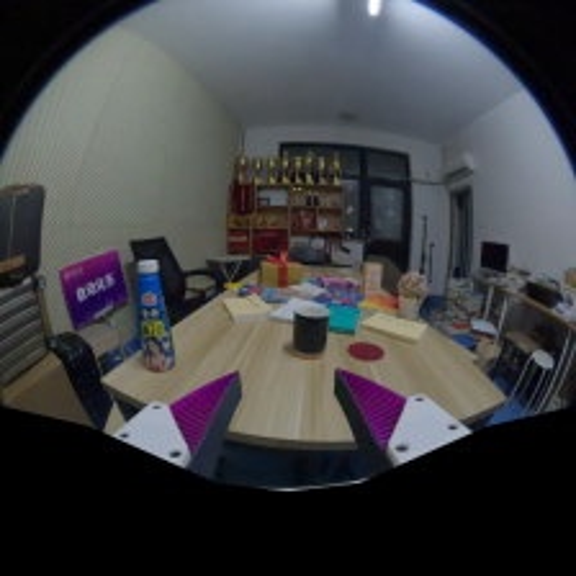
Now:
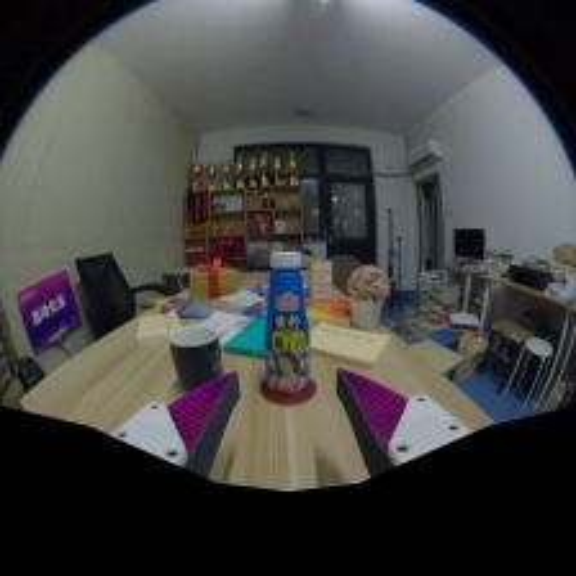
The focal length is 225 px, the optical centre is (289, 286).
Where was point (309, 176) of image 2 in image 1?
[351, 177]
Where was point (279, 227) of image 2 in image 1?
[320, 224]
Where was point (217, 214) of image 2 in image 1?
[261, 207]
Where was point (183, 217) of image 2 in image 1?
[228, 207]
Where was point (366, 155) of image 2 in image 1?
[405, 161]
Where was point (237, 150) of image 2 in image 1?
[282, 147]
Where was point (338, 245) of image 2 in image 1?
[375, 246]
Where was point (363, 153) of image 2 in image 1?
[403, 158]
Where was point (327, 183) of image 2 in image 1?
[368, 186]
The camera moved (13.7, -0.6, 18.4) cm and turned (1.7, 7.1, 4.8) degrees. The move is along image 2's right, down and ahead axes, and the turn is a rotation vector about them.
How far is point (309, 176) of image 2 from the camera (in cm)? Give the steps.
Same point in image 1: (351, 177)
Lens distortion: too large to triangulate
Estimated depth: about 335.8 cm
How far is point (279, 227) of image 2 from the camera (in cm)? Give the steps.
Same point in image 1: (320, 224)
Lens distortion: small
With the camera's turn undone = (320, 224) rotated by (-1.7, -7.1, -4.8) degrees = (287, 230)
Shift in x = 287 - 279 = 8 px, too small to triangulate
Estimated depth: about 326.4 cm
